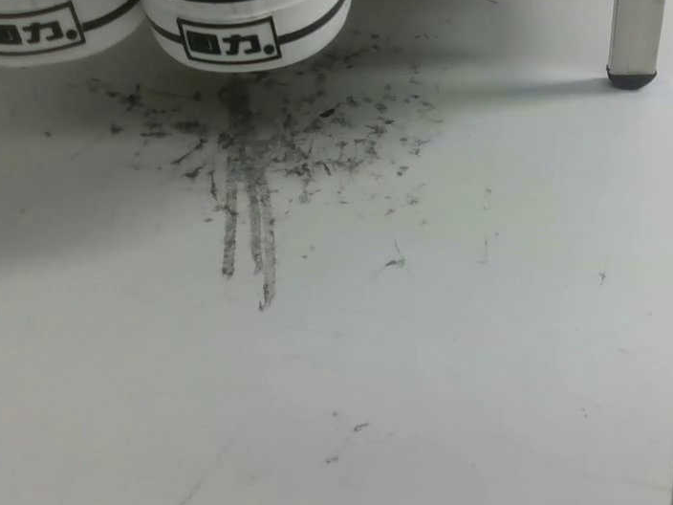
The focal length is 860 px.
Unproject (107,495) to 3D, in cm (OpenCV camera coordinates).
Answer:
(-6.6, 7.1, 26.4)

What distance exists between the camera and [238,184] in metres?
0.366

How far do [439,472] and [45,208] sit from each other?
208 mm

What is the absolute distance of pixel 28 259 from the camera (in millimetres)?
349

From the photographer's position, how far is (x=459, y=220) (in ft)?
1.077

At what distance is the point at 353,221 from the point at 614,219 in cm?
10.0

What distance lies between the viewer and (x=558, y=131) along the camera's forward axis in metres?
0.359

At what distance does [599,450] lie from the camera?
9.70 inches

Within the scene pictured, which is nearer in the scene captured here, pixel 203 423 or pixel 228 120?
pixel 203 423

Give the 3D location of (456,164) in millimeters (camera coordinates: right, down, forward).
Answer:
(49, -37, 354)

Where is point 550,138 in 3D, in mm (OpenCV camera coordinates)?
(90, -48, 357)

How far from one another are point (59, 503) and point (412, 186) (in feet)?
0.558

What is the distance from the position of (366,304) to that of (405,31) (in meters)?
0.189

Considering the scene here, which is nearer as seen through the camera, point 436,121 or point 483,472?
point 483,472

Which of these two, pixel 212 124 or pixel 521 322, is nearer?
pixel 521 322

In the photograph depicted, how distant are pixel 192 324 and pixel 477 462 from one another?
114 mm

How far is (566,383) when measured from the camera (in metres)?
0.265

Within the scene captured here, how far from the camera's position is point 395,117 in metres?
0.385

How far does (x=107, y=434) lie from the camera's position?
0.920 ft

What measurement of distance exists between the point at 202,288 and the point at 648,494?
17.1cm

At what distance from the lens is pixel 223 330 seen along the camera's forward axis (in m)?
0.306
